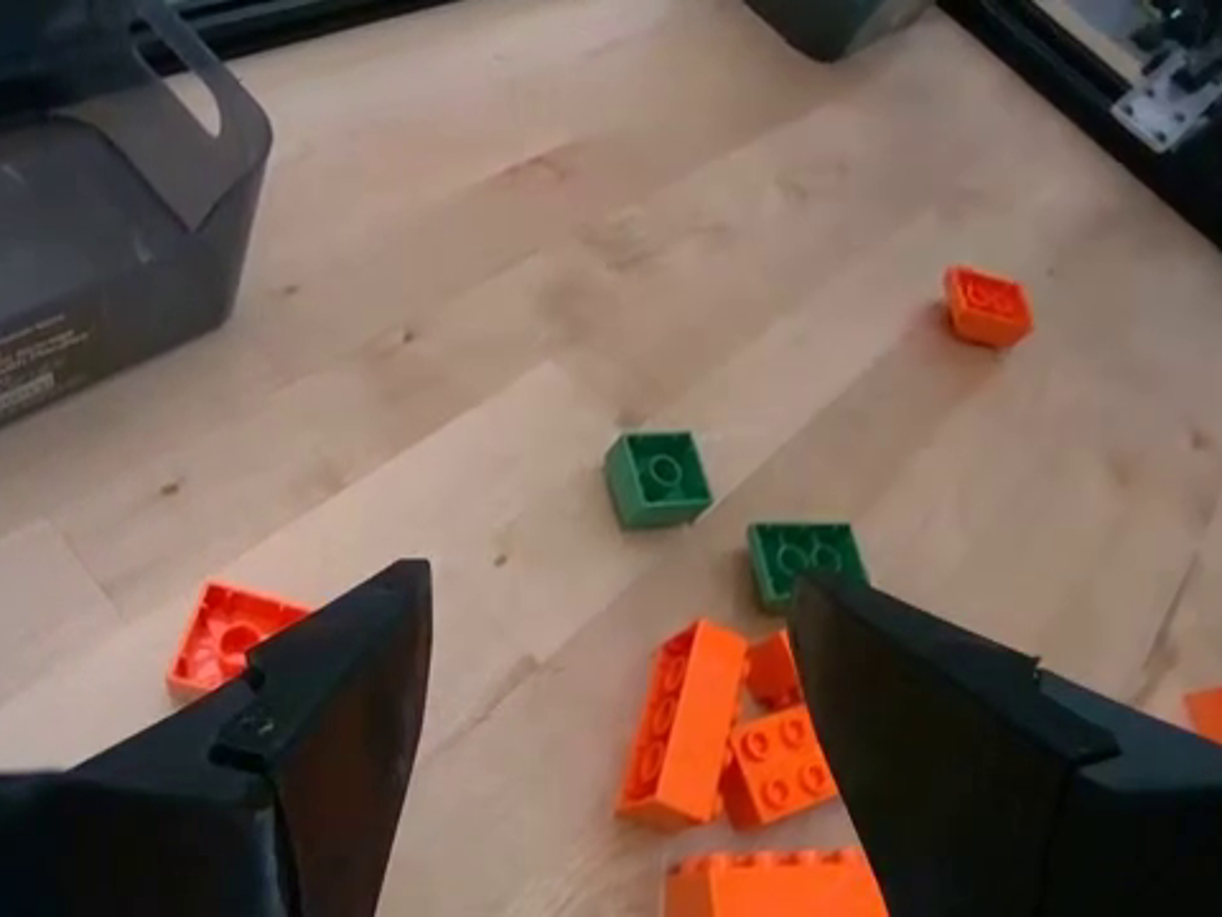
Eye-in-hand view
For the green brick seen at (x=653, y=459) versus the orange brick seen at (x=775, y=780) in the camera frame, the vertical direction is up.
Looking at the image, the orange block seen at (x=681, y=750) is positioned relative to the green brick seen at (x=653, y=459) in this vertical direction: down.
